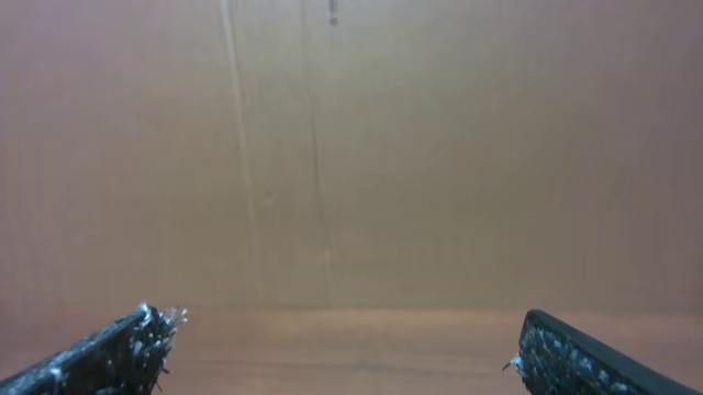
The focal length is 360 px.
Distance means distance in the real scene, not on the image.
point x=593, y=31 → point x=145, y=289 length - 94.7 centimetres
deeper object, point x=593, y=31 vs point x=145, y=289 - point x=145, y=289
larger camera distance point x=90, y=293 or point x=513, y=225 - point x=90, y=293
